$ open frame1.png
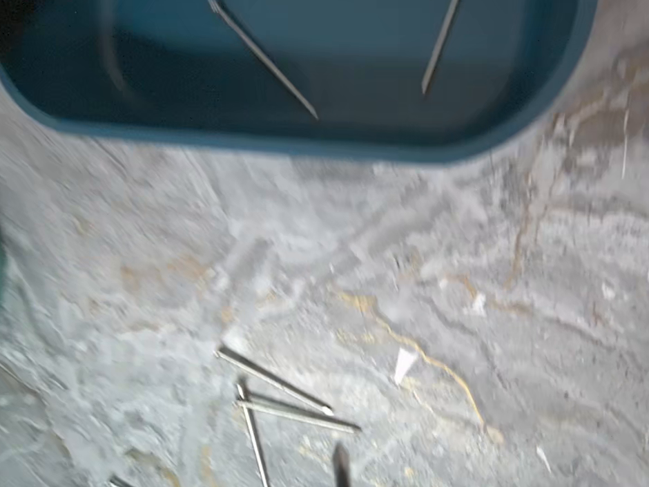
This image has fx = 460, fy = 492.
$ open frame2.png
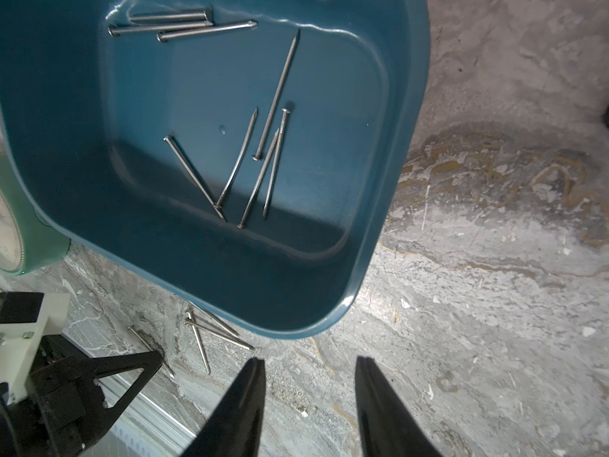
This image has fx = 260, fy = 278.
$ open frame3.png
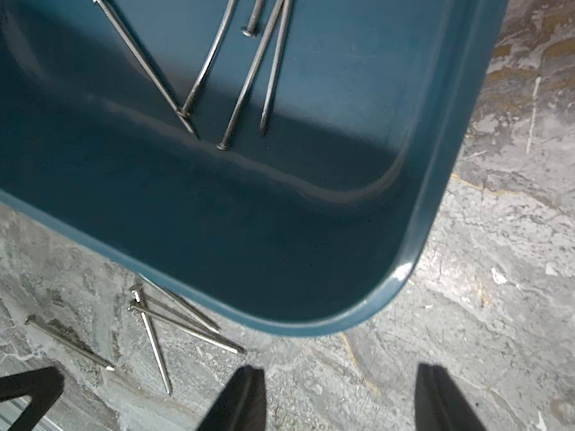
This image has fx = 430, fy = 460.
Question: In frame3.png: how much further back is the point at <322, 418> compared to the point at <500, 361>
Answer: Looks like 86 mm.

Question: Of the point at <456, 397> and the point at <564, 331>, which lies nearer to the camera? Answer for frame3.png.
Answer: Closer: the point at <456, 397>

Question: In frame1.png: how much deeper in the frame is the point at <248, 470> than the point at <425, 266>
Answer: Depth difference is 45 mm.

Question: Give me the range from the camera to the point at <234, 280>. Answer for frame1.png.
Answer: The point at <234, 280> sits about 265 mm away.

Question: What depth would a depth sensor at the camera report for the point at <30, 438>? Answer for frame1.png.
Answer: I'd say 324 mm.

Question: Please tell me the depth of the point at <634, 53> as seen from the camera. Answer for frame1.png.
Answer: Roughly 196 mm.

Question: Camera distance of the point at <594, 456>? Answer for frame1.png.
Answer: Approximately 218 mm.

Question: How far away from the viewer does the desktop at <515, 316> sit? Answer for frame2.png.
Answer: Approximately 155 mm.

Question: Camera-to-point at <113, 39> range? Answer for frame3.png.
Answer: Around 230 mm.

